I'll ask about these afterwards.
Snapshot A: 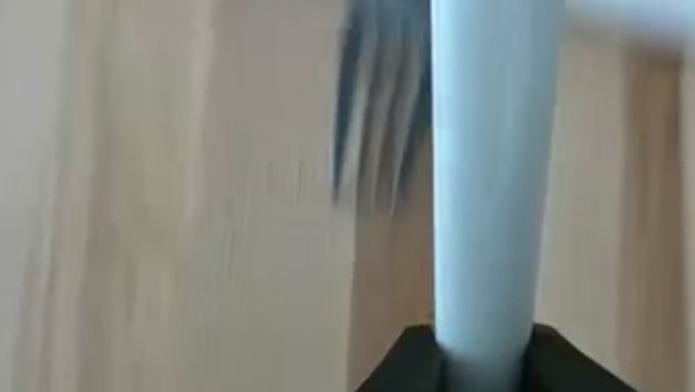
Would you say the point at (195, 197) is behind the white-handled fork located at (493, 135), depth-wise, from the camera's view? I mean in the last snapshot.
Yes
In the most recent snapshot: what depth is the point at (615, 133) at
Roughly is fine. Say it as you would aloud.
Eighteen centimetres
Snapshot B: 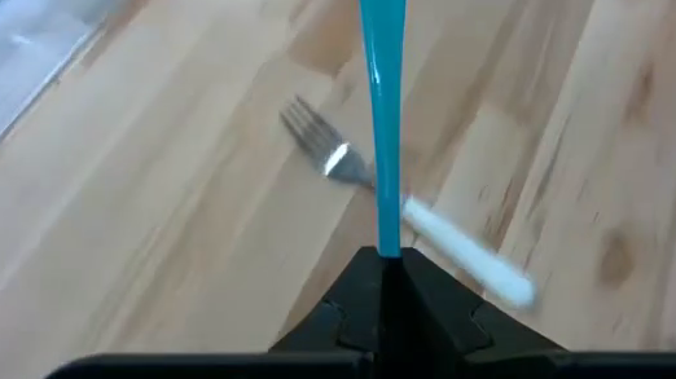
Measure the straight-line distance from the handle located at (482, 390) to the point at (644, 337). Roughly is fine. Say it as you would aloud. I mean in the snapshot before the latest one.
Nine centimetres
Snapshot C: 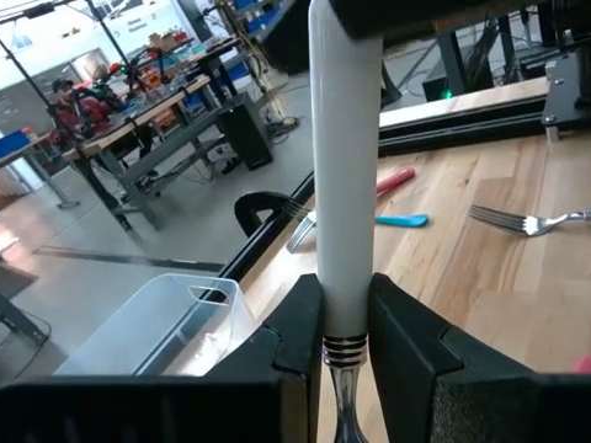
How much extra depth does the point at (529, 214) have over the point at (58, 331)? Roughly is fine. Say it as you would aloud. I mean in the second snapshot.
Three centimetres
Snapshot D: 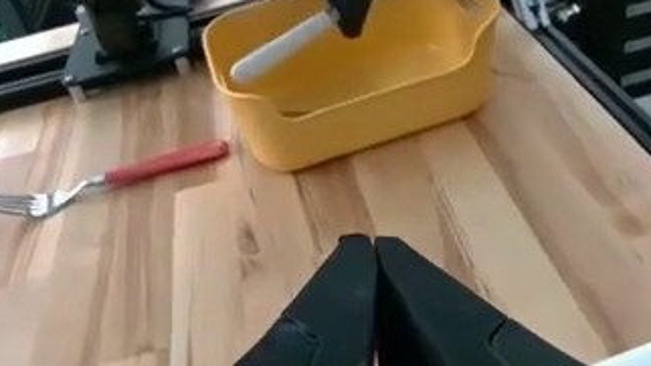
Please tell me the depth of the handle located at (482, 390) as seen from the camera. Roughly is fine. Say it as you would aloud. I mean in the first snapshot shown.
Nine centimetres
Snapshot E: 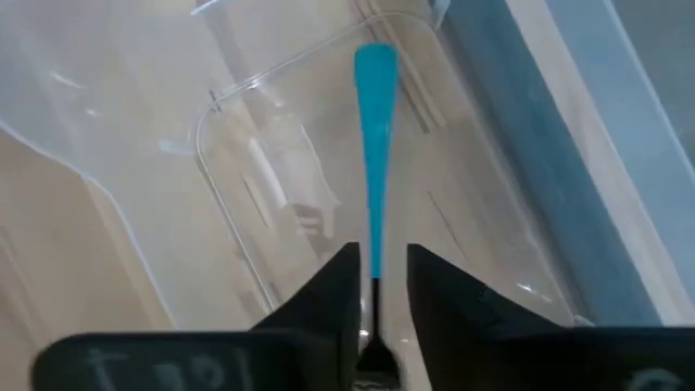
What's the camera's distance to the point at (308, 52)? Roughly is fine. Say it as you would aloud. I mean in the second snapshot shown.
Twenty-seven centimetres
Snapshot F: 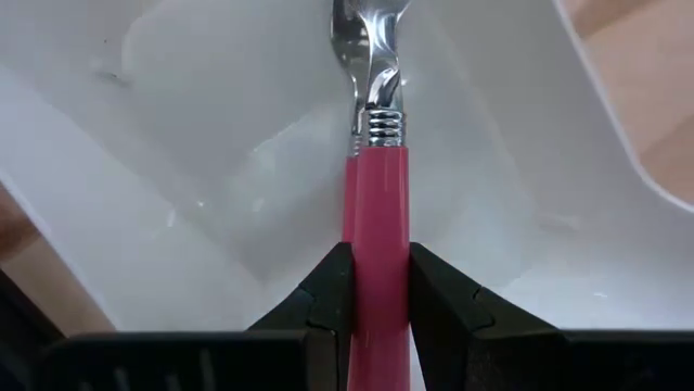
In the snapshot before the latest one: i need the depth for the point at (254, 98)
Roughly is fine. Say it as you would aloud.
Sixteen centimetres
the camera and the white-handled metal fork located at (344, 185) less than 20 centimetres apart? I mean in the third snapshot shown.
Yes
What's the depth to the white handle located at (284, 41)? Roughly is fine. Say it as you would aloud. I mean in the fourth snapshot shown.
Fifty centimetres
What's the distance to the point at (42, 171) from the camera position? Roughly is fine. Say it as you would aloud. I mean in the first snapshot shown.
Nineteen centimetres
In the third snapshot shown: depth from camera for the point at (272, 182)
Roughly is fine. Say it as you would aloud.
Three hundred twenty-eight centimetres
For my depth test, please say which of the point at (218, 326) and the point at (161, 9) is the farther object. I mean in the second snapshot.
The point at (161, 9)
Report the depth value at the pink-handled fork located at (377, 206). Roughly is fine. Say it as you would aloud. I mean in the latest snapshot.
Nine centimetres
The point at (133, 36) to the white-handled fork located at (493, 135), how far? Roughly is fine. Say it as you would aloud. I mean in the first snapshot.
Fifteen centimetres
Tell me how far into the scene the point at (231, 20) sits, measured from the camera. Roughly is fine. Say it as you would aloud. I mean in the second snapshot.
Twenty-eight centimetres
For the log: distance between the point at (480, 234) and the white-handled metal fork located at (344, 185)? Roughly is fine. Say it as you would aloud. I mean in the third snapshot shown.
Thirty-three centimetres
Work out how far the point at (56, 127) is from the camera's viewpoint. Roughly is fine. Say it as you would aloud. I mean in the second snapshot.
Twenty-five centimetres
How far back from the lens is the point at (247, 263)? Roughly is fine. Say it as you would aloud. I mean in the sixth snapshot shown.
Fifteen centimetres
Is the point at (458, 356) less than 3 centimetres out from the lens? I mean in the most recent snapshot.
No
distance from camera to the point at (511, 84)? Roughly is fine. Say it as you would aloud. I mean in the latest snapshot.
Sixteen centimetres
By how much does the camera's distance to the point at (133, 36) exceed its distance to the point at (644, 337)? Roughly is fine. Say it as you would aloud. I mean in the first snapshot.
Four centimetres
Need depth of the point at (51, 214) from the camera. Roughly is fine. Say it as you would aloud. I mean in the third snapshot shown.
Five hundred thirty-three centimetres
